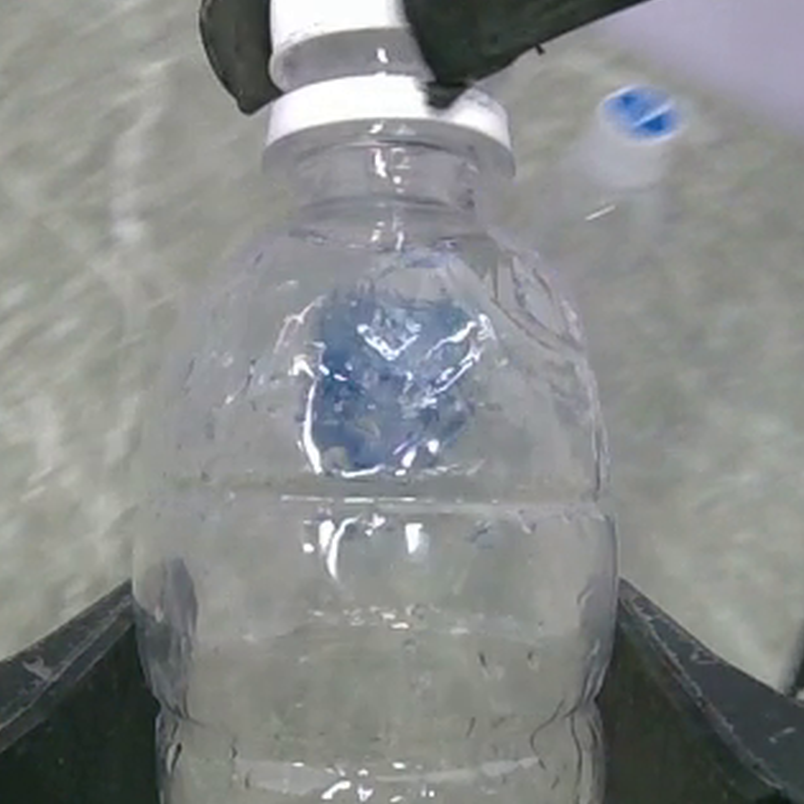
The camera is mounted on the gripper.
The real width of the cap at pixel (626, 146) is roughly 32 mm.
